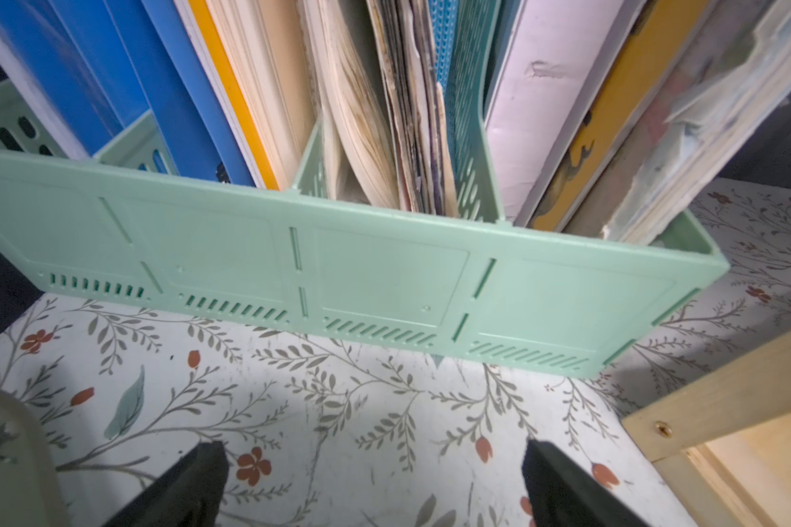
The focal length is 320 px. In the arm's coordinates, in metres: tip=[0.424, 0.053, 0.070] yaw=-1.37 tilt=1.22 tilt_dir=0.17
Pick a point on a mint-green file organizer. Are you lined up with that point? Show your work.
Mint-green file organizer: pixel (360, 279)
Going straight down, the gripper lands at: (361, 500)
Gap right in the picture ≈ -0.004 m
Gap up in the picture ≈ 0.069 m
Picture right, in the arm's axes = (cos(yaw), sin(yaw)) = (cos(-1.37), sin(-1.37)) = (0.199, -0.980)
Picture up, in the arm's axes = (-sin(yaw), cos(yaw)) = (0.980, 0.199)
Move = gap right × picture right + gap up × picture up = -0.004 × (0.199, -0.980) + 0.069 × (0.980, 0.199) = (0.067, 0.018) m
Target = tip + move = (0.424, 0.053) + (0.067, 0.018) = (0.491, 0.071) m
Distance to move = √(0.067² + 0.018²) = 0.069 m
Lined up (within 0.02 m)? 0.069 ≥ 0.02, so no
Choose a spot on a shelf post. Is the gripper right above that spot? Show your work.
Shelf post: pixel (726, 401)
Going straight down, the gripper lands at: (361, 500)
Gap right in the picture ≈ 0.138 m
Gap up in the picture ≈ 0.022 m
Picture right, in the arm's axes = (cos(yaw), sin(yaw)) = (cos(-1.37), sin(-1.37)) = (0.199, -0.980)
Picture up, in the arm's axes = (-sin(yaw), cos(yaw)) = (0.980, 0.199)
Move = gap right × picture right + gap up × picture up = 0.138 × (0.199, -0.980) + 0.022 × (0.980, 0.199) = (0.049, -0.131) m
Target = tip + move = (0.424, 0.053) + (0.049, -0.131) = (0.473, -0.078) m
Distance to move = √(0.049² + (-0.131)²) = 0.140 m
Lined up (within 0.02 m)? 0.140 ≥ 0.02, so no
